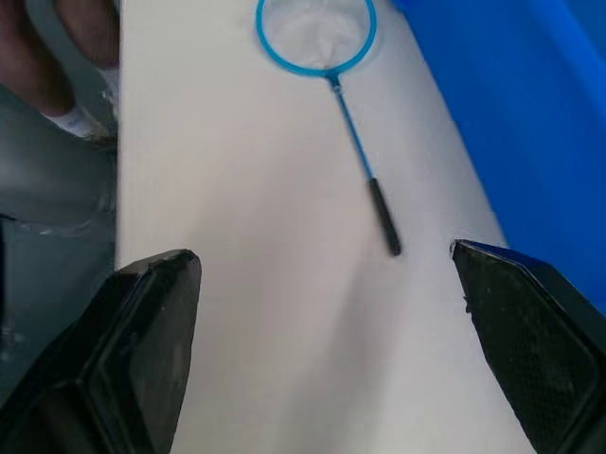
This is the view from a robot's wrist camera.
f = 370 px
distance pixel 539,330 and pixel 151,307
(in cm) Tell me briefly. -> Somewhere around 6.9 centimetres.
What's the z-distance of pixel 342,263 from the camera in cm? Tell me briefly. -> 18.3 centimetres, roughly.
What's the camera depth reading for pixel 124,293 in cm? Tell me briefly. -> 6.6 centimetres or so.
